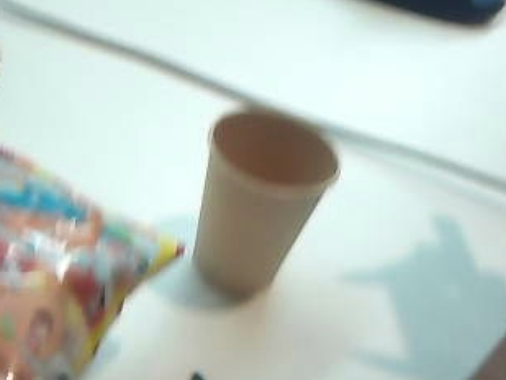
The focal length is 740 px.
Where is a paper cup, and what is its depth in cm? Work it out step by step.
Position in the image: (272, 166)
Edge pixels: (200, 272), (294, 122)
Apparent size = √((294 - 200)² + (272 - 122)²) = 177 px
True size ≈ 10.5 cm
Distance = focal length · true size / apparent size = 740 · 10.5 / 177 = 43.9 cm
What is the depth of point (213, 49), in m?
0.663
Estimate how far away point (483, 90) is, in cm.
71.3
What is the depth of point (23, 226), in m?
0.306
